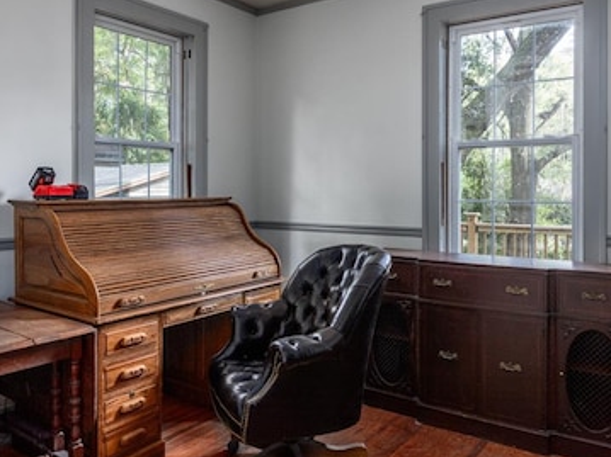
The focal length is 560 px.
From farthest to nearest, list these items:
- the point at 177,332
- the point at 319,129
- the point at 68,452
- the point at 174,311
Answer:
the point at 319,129 > the point at 177,332 > the point at 174,311 > the point at 68,452

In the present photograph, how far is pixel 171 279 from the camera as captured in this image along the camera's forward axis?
2.83 metres

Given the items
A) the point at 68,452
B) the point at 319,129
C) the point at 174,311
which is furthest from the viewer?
the point at 319,129

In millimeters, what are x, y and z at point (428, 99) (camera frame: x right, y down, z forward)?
(817, -871, 3735)

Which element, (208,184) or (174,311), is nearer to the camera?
(174,311)

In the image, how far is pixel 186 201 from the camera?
3.26m

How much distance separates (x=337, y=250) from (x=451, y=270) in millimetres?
679

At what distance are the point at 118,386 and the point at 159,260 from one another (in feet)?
2.15

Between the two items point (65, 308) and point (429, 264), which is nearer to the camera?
point (65, 308)

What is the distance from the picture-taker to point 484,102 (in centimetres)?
368

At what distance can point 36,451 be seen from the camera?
2.69 metres

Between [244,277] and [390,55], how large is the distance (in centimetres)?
189

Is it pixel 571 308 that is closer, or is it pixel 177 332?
pixel 571 308

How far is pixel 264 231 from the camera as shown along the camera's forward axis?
15.1 ft

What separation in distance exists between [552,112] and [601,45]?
46 cm

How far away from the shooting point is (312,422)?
2503 mm

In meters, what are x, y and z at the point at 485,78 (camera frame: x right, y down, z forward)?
(1.18, -0.99, 3.66)

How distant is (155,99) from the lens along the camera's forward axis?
12.6 ft

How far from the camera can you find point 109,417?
2.51m

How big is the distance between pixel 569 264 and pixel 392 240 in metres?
1.18

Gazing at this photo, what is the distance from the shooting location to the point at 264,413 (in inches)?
94.4

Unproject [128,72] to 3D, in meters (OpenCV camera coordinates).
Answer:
(-1.17, -1.04, 3.60)

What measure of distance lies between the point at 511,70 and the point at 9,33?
9.73ft
